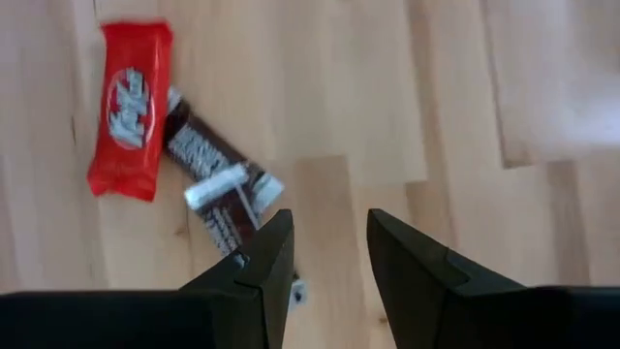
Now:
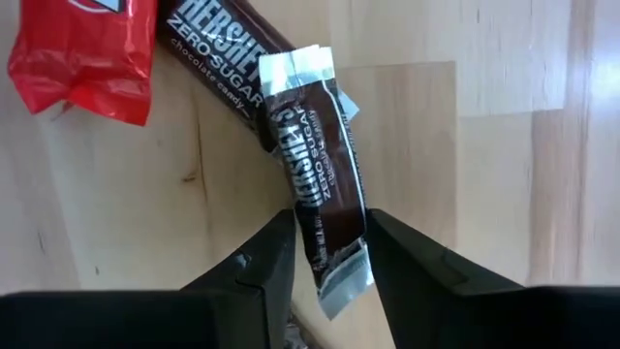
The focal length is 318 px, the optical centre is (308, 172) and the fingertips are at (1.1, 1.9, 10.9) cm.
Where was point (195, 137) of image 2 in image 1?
[182, 207]
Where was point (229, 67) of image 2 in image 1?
[201, 169]
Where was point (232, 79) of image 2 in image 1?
[203, 175]
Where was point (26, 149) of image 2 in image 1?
[88, 215]
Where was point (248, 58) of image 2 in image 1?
[212, 162]
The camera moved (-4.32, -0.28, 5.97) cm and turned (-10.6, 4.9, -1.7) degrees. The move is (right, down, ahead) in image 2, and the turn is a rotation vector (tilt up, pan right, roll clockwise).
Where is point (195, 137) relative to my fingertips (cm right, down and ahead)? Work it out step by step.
In image 1: (182, 207)
Lens distortion: small
Corrected for the turn = (182, 207) rotated by (10.6, -4.9, 1.7) degrees = (149, 144)
Disparity in x = 149 - 195 = -46 px
Pixels from centre = 149 - 308 = -159 px
Depth = (focal length * move right - pixels from centre * move ahead) / disparity = (318 * (-4.32) - (-159) * 5.97) / (-46) = (-1373.76 - (-949.23)) / (-46) = -424.53 / (-46) = 9.2 cm
Right of the camera = (x - centre x) * depth / focal length = (195 - 308) * 9.2 / 318 = -3.3 cm
Down from the camera = (y - centre y) * depth / focal length = (137 - 172) * 9.2 / 318 = -1.0 cm
From the fingertips = (right, down, depth) - fingertips = (-3.3, -1.0, 9.2) - (1.1, 1.9, 10.9) = (-4.4, -2.9, -1.7) cm
Between the fingers? no
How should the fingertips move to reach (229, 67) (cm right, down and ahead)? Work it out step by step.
In image 1: (201, 169)
Lens distortion: small
Corrected for the turn = (201, 169) rotated by (10.6, -4.9, 1.7) degrees = (168, 104)
Disparity in x = 168 - 229 = -61 px
Pixels from centre = 168 - 308 = -140 px
Depth = (focal length * move right - pixels from centre * move ahead) / disparity = (318 * (-4.32) - (-140) * 5.97) / (-61) = (-1373.76 - (-835.8)) / (-61) = -537.96 / (-61) = 8.8 cm
Right of the camera = (x - centre x) * depth / focal length = (229 - 308) * 8.8 / 318 = -2.2 cm
Down from the camera = (y - centre y) * depth / focal length = (67 - 172) * 8.8 / 318 = -2.9 cm
From the fingertips = (right, down, depth) - fingertips = (-2.2, -2.9, 8.8) - (1.1, 1.9, 10.9) = (-3.3, -4.8, -2.1) cm
Between the fingers? no
